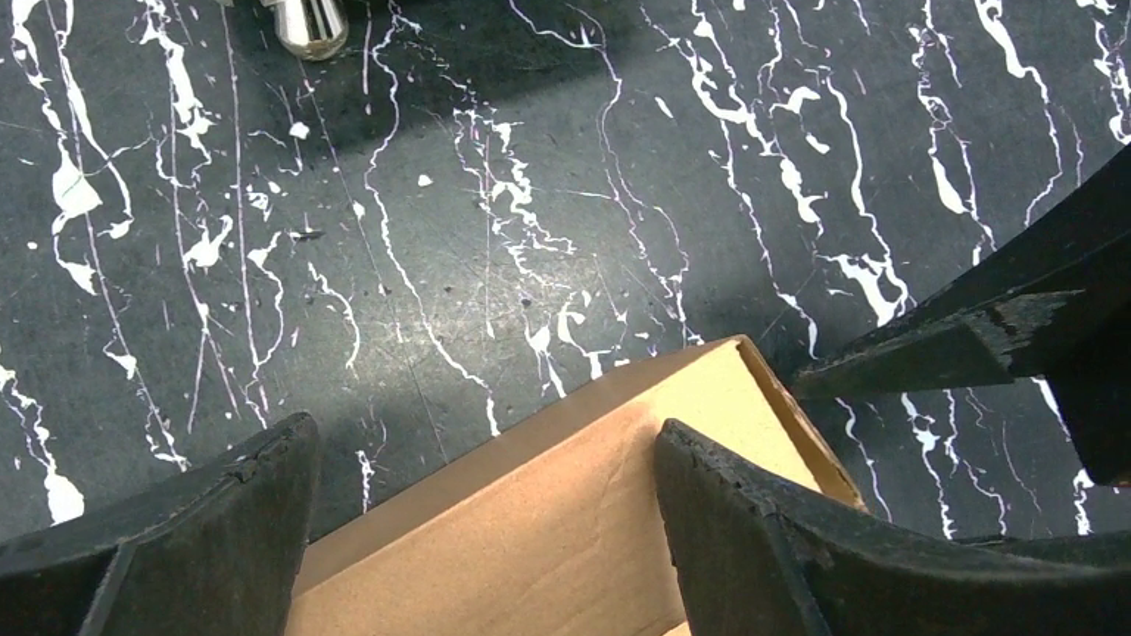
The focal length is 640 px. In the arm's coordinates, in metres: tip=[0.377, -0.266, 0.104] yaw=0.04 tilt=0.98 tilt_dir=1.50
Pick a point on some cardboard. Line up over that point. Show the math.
Cardboard: pixel (491, 589)
Where the gripper would land: (448, 422)
Gap right in the picture ≈ 0.001 m
Gap up in the picture ≈ -0.034 m
Picture right, in the arm's axes = (cos(yaw), sin(yaw)) = (cos(0.04), sin(0.04)) = (0.999, 0.040)
Picture up, in the arm's axes = (-sin(yaw), cos(yaw)) = (-0.040, 0.999)
Move = gap right × picture right + gap up × picture up = 0.001 × (0.999, 0.040) + (-0.034) × (-0.040, 0.999) = (0.002, -0.034) m
Target = tip + move = (0.377, -0.266) + (0.002, -0.034) = (0.379, -0.300) m
Distance to move = √(0.002² + (-0.034)²) = 0.034 m
Lined up already (within 0.02 m)? 0.034 ≥ 0.02, so no
